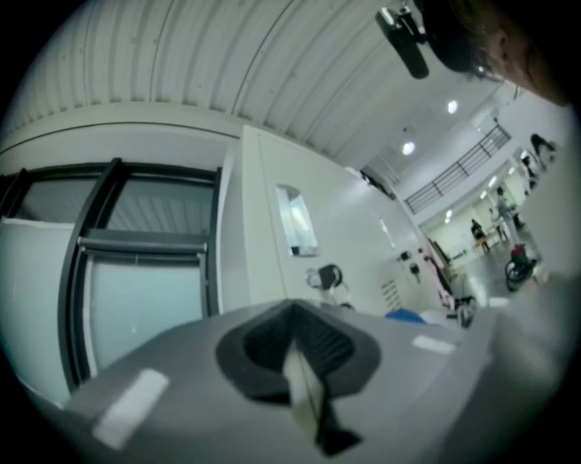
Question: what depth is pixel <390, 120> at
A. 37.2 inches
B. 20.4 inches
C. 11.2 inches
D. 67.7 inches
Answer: A

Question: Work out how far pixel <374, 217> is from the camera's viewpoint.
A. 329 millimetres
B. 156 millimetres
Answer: A

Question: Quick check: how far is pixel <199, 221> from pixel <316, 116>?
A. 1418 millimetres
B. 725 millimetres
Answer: A

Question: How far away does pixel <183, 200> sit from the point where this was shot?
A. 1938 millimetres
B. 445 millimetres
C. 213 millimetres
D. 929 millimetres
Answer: D

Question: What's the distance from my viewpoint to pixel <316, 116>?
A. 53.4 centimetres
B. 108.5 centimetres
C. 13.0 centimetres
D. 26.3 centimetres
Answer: B

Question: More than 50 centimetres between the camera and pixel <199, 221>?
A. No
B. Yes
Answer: B

